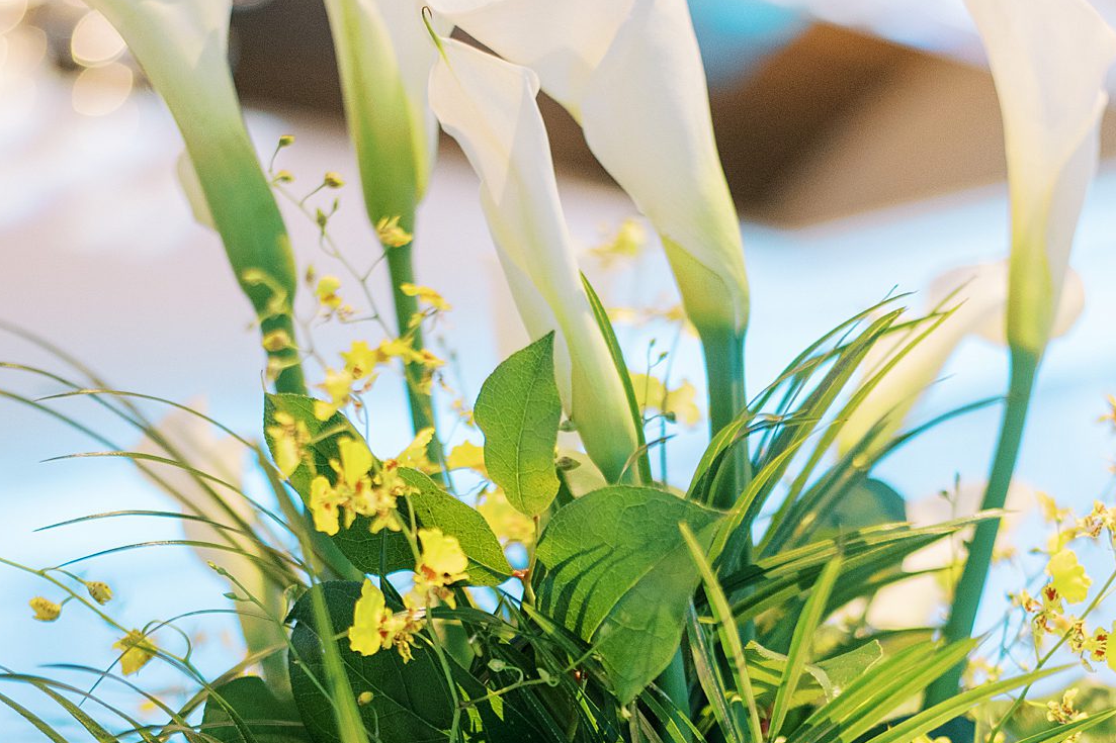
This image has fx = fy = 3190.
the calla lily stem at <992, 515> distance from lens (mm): 944
